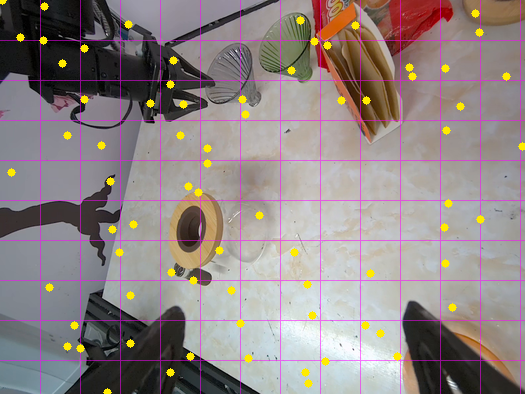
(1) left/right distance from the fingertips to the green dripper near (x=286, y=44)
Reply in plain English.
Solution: Around 7 mm to the left.
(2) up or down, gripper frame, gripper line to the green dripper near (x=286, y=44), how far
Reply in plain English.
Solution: Offset is 122 mm up.
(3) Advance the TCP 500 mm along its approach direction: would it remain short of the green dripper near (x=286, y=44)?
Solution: no
